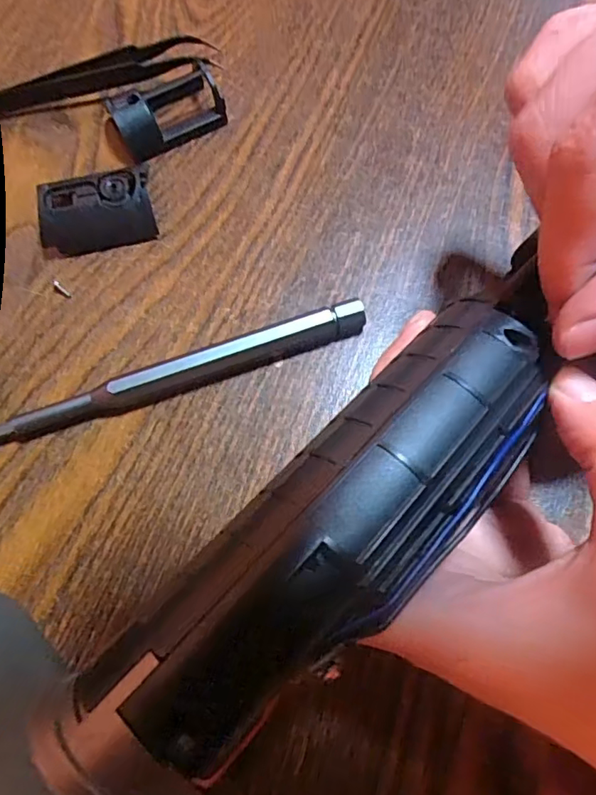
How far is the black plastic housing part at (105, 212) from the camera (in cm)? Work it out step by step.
Opposite edges: (38, 226), (151, 203)
True span: about 4.4 cm
Span in the image = sqrt((151 - 38)^2 + (226 - 203)^2) = 115 px
Focal length: about 550 px
Distance from the camera = focal length * true span / span in the image = 550 * 4.4 / 115 = 21.0 cm
